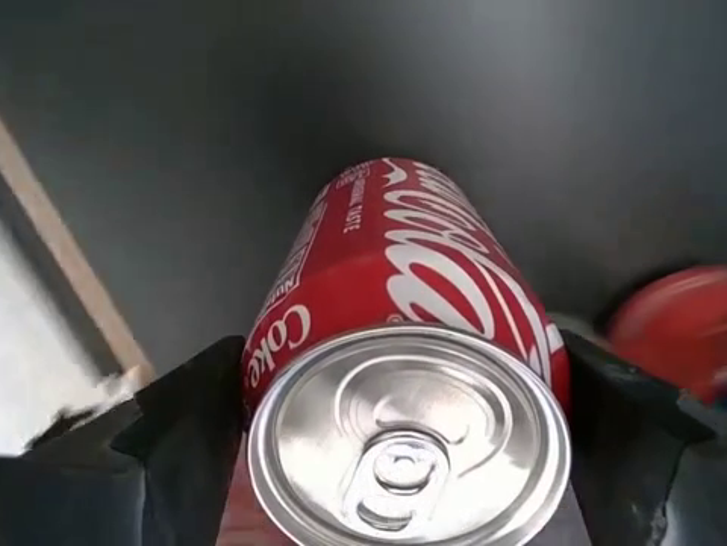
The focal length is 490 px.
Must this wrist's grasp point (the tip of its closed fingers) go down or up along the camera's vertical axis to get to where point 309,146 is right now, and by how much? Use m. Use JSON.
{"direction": "up", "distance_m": 0.067}

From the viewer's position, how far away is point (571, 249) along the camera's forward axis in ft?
0.664

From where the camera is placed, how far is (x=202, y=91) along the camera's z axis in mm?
178

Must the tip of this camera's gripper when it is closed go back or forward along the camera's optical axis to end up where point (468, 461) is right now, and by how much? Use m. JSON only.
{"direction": "back", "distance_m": 0.028}

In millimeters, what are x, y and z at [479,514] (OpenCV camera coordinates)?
(19, 41, 83)

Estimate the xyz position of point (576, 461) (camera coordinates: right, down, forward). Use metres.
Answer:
(0.036, 0.032, 0.085)

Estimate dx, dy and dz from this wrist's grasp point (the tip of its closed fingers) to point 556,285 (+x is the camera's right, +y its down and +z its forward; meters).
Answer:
(0.076, -0.014, 0.099)

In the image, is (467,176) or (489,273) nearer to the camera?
(489,273)

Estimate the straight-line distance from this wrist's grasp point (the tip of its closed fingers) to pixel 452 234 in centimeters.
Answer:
3.2

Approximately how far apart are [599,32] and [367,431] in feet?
0.537

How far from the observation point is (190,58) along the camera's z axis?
173 mm

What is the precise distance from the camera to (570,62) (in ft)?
0.578

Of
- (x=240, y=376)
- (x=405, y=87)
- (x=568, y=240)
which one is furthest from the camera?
(x=568, y=240)

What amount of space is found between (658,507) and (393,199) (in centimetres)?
8.1

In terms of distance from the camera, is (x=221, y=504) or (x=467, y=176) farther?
(x=467, y=176)

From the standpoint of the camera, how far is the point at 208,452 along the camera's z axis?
3.20 inches

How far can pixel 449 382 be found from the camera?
78 millimetres

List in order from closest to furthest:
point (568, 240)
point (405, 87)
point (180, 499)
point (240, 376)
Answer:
point (180, 499), point (240, 376), point (405, 87), point (568, 240)

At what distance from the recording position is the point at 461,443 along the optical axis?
0.081 m

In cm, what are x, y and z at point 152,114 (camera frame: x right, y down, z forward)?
(-8.0, -6.0, 18.1)

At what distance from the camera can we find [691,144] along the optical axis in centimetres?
18.8

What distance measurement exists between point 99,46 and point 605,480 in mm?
199

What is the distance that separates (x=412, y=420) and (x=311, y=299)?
0.085 ft

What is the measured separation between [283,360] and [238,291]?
133 millimetres

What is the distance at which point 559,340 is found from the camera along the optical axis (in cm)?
8.9

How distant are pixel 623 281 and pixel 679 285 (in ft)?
0.063
